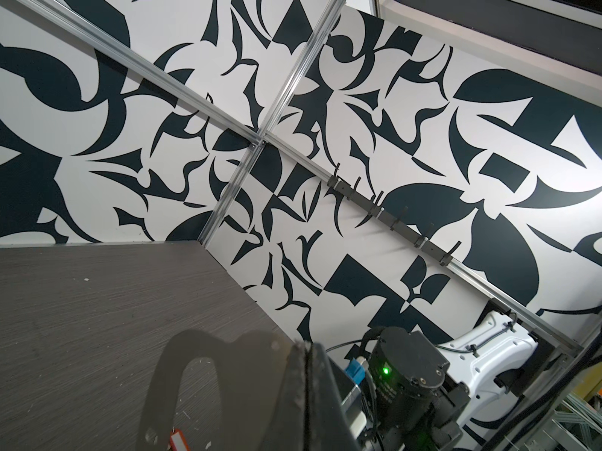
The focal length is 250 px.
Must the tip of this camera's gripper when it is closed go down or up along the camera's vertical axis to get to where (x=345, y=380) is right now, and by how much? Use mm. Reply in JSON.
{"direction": "down", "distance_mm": 42}

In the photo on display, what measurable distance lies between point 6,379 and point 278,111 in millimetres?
842

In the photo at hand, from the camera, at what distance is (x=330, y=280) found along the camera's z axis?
81.2 cm

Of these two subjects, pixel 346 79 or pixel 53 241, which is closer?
pixel 53 241

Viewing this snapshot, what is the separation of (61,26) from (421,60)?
0.833 meters

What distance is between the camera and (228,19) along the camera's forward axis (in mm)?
595

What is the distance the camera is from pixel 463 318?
2.205ft

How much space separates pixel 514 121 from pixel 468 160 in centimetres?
13.7

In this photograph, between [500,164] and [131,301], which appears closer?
[131,301]

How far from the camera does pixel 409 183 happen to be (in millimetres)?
730

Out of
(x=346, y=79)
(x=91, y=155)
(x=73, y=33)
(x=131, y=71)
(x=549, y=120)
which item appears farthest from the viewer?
(x=346, y=79)

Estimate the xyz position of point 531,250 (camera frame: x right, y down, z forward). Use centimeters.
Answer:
(57.6, 5.8, 62.0)

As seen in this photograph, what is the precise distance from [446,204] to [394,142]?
223 millimetres

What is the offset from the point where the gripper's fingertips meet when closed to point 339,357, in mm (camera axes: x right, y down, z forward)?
(119, 331, 693)

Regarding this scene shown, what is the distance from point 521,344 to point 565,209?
0.453 meters

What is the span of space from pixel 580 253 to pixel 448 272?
11.15 inches

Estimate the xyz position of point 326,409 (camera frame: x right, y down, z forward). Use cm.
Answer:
(0.7, 4.4, 6.7)

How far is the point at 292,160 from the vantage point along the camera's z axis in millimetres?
875

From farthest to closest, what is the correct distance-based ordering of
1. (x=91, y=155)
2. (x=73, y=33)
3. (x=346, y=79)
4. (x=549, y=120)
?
1. (x=346, y=79)
2. (x=549, y=120)
3. (x=91, y=155)
4. (x=73, y=33)

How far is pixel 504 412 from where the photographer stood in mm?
631

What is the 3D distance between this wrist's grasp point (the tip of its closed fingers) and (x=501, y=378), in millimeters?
397

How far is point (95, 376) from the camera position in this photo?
0.406 m

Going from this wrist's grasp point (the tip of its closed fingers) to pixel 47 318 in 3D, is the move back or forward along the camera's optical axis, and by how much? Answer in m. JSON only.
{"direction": "forward", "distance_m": 0.338}

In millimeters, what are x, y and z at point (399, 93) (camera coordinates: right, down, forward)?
(302, -378, 749)

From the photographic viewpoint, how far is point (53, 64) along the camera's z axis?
1.401ft

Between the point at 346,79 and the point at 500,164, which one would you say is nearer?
the point at 500,164

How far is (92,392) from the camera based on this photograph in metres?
0.387
